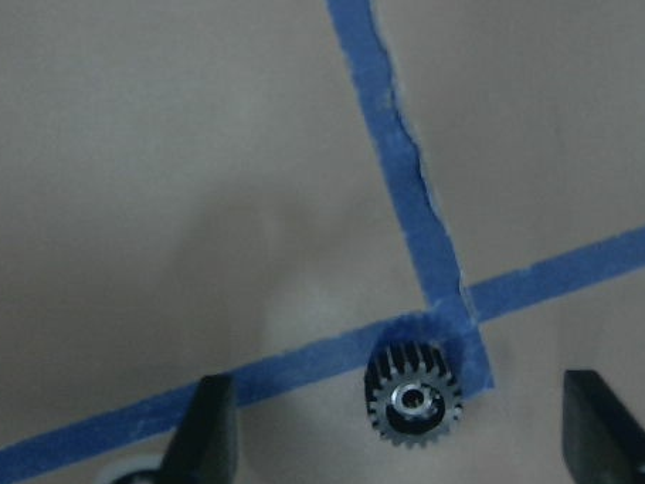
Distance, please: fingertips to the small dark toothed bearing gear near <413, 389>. 0.4 inches
